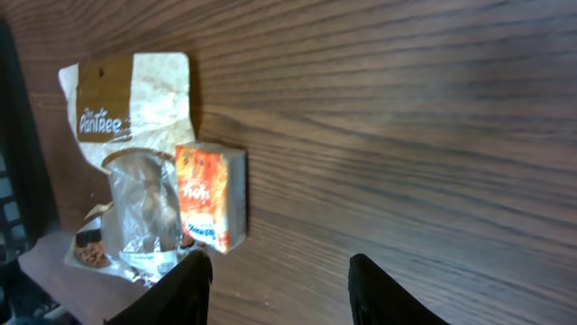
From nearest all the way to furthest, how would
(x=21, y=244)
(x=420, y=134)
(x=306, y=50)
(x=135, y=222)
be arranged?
(x=420, y=134) → (x=306, y=50) → (x=135, y=222) → (x=21, y=244)

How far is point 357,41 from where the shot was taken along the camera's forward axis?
153 millimetres

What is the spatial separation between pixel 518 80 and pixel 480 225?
0.069 meters

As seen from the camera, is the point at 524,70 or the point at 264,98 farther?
the point at 264,98

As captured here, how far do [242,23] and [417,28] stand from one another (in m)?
0.106

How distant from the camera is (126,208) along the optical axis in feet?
0.779

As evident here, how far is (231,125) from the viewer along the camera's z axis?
0.705 ft

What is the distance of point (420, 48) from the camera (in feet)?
0.454

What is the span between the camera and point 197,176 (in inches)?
8.12

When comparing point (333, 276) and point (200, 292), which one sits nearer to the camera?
point (200, 292)

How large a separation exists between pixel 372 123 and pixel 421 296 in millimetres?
105

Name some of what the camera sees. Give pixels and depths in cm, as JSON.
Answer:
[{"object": "orange box", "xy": [212, 198], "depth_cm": 20.2}]

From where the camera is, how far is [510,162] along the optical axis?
131 millimetres

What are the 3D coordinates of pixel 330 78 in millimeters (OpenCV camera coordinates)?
(25, -47, 166)

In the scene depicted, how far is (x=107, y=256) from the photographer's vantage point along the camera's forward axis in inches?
11.28

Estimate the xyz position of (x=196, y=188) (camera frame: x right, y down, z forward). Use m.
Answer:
(-0.064, 0.019, 0.209)

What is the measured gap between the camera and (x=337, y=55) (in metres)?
0.160

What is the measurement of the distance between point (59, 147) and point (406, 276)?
44.4 centimetres
